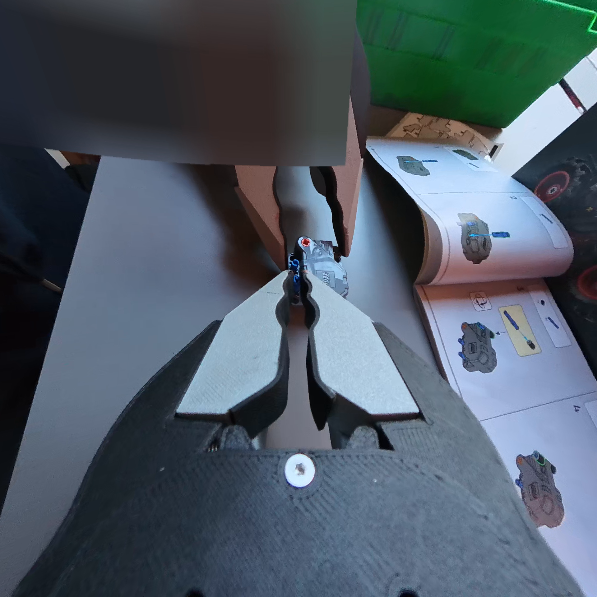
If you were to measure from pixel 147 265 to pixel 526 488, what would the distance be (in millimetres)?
288

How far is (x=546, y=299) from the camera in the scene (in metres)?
0.214

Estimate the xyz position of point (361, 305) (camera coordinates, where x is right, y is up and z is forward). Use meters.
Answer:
(0.047, -0.005, 0.190)

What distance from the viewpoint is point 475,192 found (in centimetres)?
20.6

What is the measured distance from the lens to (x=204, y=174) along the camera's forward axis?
0.700ft

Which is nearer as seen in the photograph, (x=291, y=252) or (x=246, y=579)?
(x=246, y=579)

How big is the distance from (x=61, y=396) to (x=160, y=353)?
0.175ft

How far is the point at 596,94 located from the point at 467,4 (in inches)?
14.90

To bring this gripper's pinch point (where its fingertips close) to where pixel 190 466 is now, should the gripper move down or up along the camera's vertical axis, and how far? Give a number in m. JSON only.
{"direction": "down", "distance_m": 0.048}

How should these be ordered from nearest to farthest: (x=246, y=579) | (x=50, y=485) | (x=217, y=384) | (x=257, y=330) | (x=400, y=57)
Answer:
(x=246, y=579) < (x=217, y=384) < (x=257, y=330) < (x=50, y=485) < (x=400, y=57)

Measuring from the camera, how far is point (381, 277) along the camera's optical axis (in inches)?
7.94

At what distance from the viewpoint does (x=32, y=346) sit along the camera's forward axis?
20.4 cm

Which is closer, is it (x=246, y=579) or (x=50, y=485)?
(x=246, y=579)

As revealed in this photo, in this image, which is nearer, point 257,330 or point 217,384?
point 217,384

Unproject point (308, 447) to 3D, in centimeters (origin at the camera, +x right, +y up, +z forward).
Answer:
(0.6, -8.9, 14.9)

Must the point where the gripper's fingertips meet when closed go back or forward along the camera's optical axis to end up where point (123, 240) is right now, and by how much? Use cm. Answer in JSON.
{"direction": "forward", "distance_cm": 2.8}

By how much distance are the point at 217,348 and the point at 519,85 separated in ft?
1.283

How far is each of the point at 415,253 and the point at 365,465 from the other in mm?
201

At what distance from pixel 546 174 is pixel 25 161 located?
43.9 cm

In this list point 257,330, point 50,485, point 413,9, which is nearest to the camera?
point 257,330

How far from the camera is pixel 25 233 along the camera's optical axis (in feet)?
0.647

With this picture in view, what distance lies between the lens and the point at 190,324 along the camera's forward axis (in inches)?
6.52

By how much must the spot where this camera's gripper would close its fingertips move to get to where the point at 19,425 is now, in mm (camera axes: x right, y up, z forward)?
(-236, -122, 60)

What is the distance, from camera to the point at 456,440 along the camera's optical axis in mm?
59

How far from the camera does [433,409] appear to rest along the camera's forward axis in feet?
0.216

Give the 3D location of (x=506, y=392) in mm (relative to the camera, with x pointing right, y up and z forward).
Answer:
(149, -67, 179)

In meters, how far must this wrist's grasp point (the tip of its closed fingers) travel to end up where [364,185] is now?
0.141
